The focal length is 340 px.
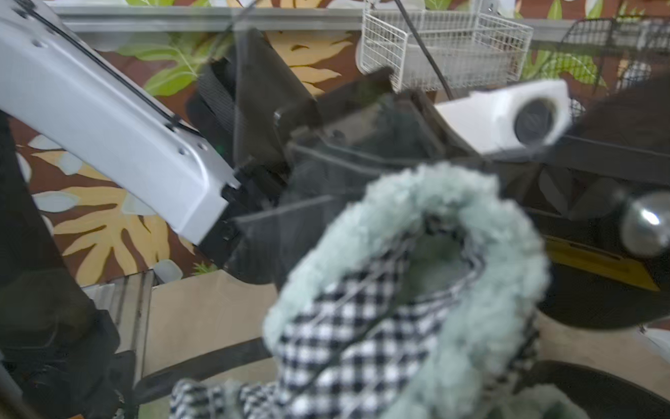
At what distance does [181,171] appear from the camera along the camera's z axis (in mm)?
235

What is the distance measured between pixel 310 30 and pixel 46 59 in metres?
0.475

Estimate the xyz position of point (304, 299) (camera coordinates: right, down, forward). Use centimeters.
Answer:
(-0.6, 1.6, 6.3)

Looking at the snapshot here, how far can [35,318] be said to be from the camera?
1.054 ft

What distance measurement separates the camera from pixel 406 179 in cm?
6.4

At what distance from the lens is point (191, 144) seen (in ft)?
0.787

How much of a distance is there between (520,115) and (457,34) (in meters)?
0.634

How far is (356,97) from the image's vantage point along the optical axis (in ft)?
0.527

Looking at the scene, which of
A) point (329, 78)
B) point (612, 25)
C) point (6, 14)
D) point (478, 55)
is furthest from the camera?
point (329, 78)

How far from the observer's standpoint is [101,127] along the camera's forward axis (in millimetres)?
231

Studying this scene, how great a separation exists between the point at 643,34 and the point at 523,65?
0.618 ft

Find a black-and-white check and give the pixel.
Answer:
(400, 328)

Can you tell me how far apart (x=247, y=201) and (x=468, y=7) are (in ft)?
2.298

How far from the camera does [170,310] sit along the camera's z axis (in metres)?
0.597

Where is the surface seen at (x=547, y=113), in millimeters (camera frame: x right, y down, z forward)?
(108, -45, 169)

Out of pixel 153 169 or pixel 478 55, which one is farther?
pixel 478 55

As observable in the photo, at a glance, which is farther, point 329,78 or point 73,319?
point 329,78

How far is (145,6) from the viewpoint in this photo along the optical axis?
1.704 feet
